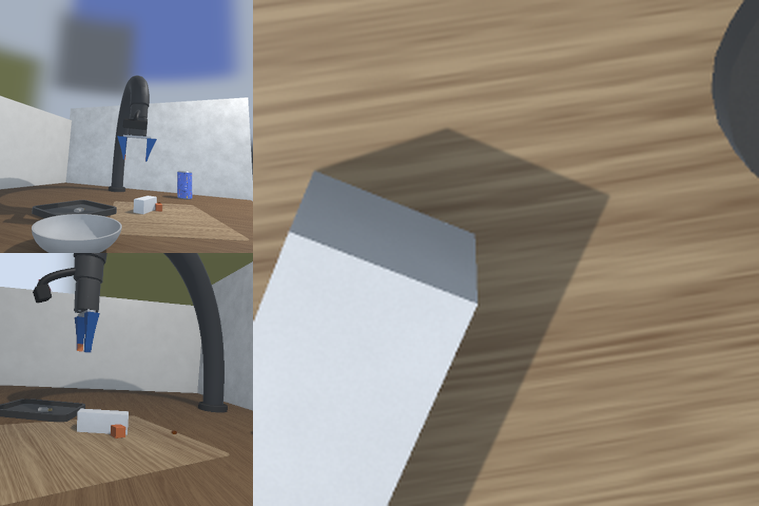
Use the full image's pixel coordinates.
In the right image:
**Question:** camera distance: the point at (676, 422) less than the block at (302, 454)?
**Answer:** no

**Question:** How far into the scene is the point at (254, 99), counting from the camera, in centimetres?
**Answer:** 24.4 cm

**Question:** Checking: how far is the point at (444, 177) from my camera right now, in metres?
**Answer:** 0.250 m

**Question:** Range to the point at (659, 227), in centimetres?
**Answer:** 25.5 cm

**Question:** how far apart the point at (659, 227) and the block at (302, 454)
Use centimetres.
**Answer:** 8.4 cm

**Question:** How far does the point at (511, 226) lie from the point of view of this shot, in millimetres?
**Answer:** 254 mm

